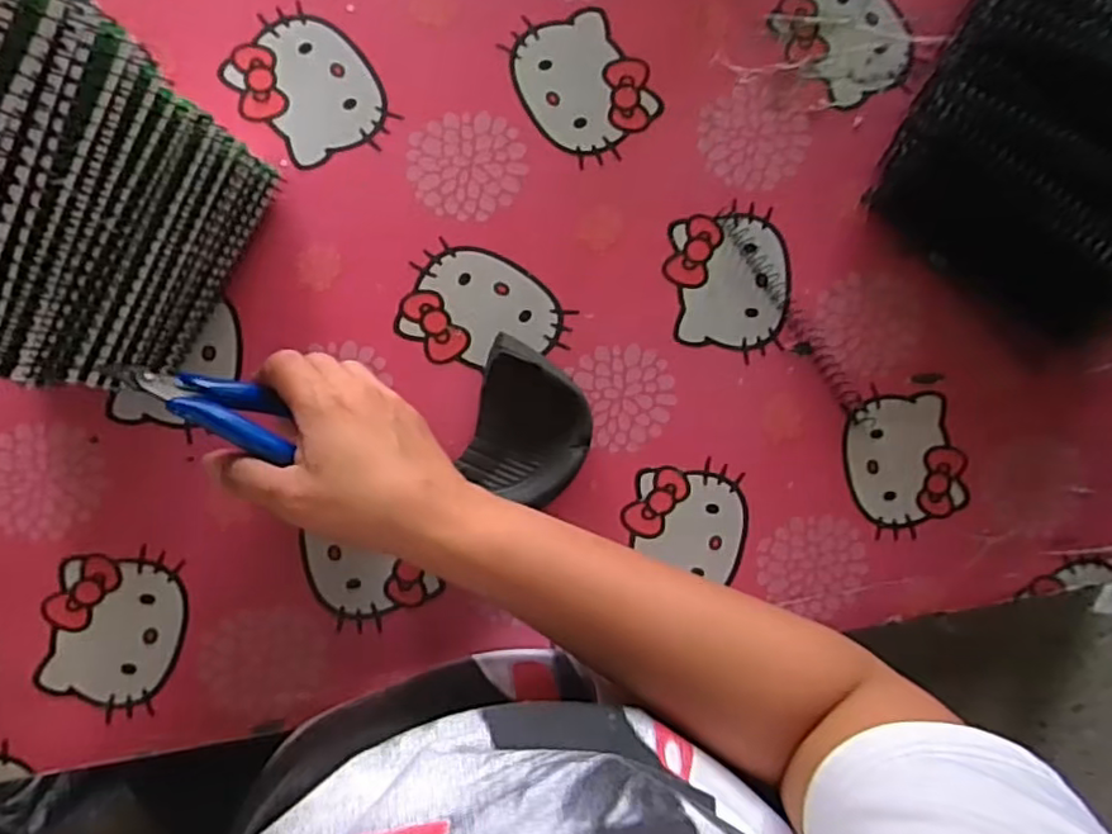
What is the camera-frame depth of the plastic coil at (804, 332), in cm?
45.4
